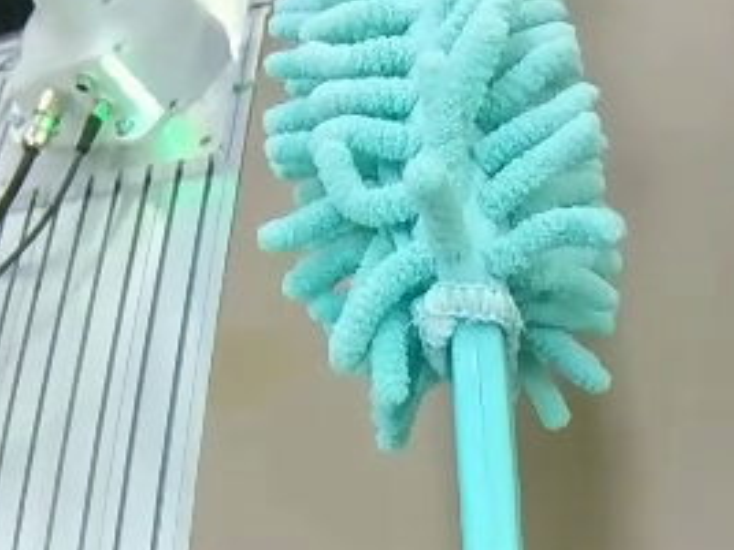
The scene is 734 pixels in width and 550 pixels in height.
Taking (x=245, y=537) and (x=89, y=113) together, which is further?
(x=89, y=113)

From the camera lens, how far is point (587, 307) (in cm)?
17.5

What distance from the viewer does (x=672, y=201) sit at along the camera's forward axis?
1.622 feet

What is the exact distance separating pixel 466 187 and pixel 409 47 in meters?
0.031

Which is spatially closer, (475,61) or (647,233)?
(475,61)

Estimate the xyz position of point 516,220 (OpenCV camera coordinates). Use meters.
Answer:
(0.025, -0.010, 0.169)

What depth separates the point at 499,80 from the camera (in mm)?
175

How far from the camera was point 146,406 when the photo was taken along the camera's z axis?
28.49 inches

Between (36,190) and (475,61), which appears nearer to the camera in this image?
(475,61)

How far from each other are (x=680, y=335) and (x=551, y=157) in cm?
31.2

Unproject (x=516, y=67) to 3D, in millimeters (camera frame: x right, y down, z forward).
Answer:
(26, -38, 175)

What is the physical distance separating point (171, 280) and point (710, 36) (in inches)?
17.43

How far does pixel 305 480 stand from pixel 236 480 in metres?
0.039

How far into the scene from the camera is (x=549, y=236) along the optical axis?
0.165m

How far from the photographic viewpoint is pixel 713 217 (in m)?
0.480

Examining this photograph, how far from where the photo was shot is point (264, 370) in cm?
53.3

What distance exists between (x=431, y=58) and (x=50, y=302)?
2.309 feet

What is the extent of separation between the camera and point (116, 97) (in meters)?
0.842

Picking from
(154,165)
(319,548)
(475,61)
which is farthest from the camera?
(154,165)

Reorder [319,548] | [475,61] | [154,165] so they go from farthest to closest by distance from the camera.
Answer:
[154,165] → [319,548] → [475,61]

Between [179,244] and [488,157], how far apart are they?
0.645 meters

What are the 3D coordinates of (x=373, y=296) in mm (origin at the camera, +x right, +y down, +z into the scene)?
(1, 4, 168)

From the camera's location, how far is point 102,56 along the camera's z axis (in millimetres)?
804
